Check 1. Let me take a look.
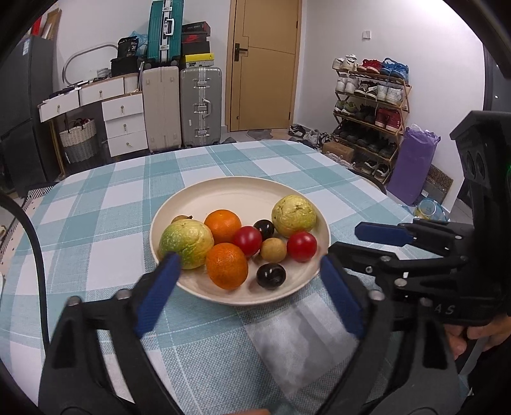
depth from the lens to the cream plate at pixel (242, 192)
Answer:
290 mm
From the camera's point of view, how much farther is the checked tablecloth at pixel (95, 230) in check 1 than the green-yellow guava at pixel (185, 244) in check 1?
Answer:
55 mm
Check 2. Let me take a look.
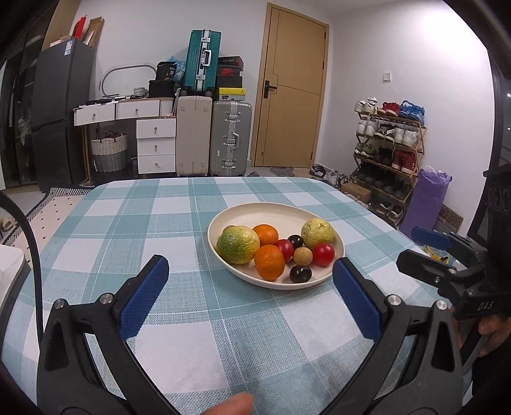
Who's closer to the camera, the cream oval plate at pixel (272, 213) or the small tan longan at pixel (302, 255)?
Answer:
the small tan longan
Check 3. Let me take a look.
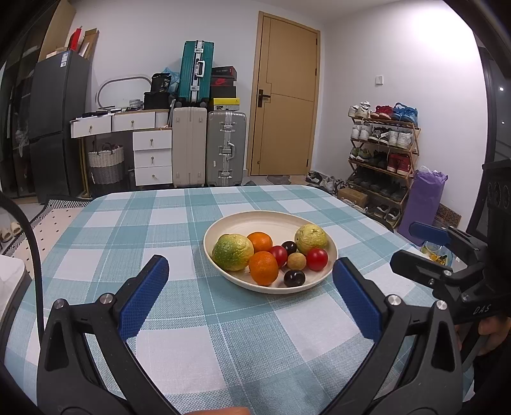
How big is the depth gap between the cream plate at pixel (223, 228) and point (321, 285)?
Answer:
94 mm
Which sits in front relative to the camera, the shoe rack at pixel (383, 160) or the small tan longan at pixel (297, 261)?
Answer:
the small tan longan
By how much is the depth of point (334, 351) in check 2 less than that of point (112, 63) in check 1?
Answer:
888 mm
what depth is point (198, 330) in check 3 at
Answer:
162 mm
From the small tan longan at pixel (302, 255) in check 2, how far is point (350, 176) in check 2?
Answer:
2084 mm
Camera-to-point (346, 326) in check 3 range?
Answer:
166 mm
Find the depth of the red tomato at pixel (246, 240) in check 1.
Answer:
183 mm
